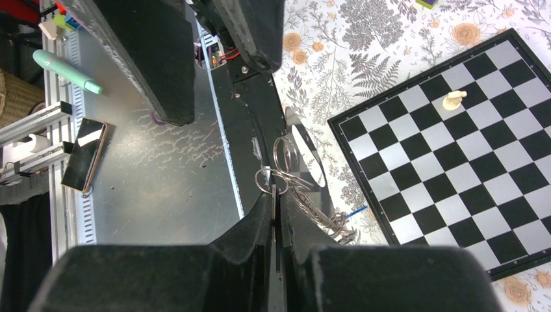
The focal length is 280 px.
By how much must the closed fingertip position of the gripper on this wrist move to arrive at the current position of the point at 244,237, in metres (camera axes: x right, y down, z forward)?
(-0.009, 0.005, -0.067)

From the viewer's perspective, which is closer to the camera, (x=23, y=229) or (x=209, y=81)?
(x=209, y=81)

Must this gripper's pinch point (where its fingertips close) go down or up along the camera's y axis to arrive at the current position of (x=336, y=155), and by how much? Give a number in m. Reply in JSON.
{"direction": "up", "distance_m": 0.026}

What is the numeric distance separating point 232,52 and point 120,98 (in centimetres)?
29.7

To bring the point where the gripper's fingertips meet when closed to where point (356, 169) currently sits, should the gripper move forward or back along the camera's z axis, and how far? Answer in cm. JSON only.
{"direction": "forward", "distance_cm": 30.8}

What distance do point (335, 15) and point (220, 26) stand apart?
0.733 feet

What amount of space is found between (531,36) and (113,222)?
830 millimetres

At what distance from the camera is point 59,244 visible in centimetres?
62.1

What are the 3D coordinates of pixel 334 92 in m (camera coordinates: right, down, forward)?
(0.102, -0.121, 0.511)

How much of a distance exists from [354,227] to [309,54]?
330 millimetres

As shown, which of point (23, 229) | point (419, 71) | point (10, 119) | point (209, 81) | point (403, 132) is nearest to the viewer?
point (403, 132)

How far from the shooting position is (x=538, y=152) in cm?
39.1

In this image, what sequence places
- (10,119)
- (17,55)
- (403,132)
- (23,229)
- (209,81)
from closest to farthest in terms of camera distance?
(403,132) → (209,81) → (23,229) → (10,119) → (17,55)

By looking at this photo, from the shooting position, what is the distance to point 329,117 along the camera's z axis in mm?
505

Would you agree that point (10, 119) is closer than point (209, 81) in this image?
No

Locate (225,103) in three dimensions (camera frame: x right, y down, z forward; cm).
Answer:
(-10.5, -11.2, 56.6)

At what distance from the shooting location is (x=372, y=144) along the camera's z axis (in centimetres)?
45.7

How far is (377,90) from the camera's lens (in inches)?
19.28

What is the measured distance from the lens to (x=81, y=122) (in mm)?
670

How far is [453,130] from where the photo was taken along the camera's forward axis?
426 mm

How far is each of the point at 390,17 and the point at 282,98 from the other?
24.5 cm

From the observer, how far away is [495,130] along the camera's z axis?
0.410 metres

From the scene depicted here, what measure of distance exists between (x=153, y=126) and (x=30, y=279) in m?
0.544

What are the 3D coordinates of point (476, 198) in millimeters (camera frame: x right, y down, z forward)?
(286, 56, 401)

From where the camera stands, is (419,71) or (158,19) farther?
(419,71)

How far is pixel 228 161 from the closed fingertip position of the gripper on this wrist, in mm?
404

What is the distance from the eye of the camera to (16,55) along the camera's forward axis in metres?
2.024
